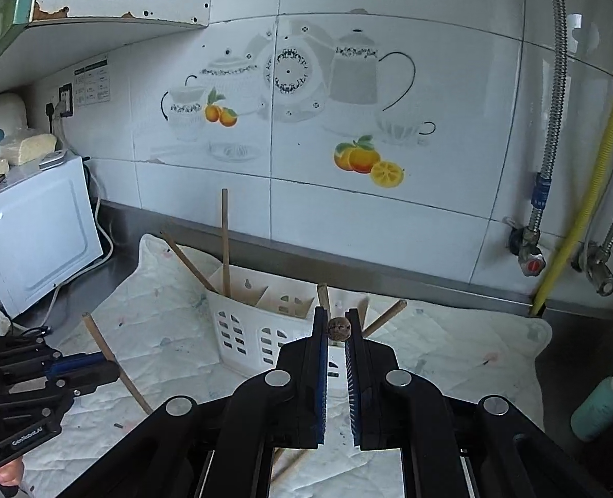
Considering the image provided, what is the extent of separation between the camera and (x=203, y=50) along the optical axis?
420 mm

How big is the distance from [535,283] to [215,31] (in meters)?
0.64

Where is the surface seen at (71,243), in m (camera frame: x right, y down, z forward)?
(-0.521, -0.006, 0.558)

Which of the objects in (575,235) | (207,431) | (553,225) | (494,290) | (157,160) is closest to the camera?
(207,431)

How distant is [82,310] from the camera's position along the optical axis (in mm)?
517

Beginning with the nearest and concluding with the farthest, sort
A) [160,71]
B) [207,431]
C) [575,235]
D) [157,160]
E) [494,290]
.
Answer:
[207,431] → [575,235] → [494,290] → [160,71] → [157,160]

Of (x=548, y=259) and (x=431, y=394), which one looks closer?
(x=431, y=394)

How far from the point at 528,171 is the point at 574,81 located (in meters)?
0.15

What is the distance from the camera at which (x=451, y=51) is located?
1.006 feet

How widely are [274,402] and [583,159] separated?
18.13 inches

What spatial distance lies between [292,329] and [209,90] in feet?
1.27

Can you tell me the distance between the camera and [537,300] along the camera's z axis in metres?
0.39

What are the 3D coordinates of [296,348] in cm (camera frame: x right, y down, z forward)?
(-0.3, 3.1, 9.6)

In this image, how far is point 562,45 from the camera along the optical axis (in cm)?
20.6

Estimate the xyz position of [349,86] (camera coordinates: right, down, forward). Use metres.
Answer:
(0.054, -0.215, 0.378)

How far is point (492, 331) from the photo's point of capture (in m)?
0.42

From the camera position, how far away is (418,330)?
1.528ft

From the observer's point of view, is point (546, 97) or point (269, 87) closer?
point (546, 97)

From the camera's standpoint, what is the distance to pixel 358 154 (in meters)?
0.42

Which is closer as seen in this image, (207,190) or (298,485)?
(298,485)

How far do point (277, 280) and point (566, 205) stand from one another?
1.357ft

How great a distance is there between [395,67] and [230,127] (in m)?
0.27

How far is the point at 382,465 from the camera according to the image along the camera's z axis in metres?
0.30
